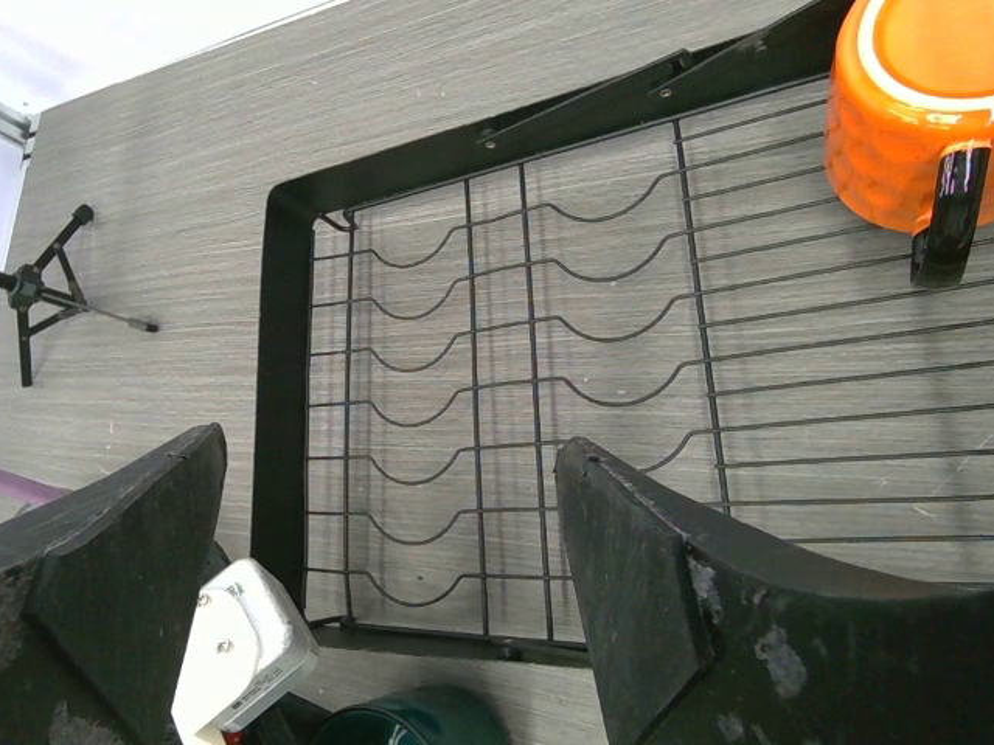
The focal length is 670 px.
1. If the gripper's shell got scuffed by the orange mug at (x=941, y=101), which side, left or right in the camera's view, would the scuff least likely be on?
left
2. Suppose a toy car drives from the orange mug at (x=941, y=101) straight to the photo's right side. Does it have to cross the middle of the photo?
no
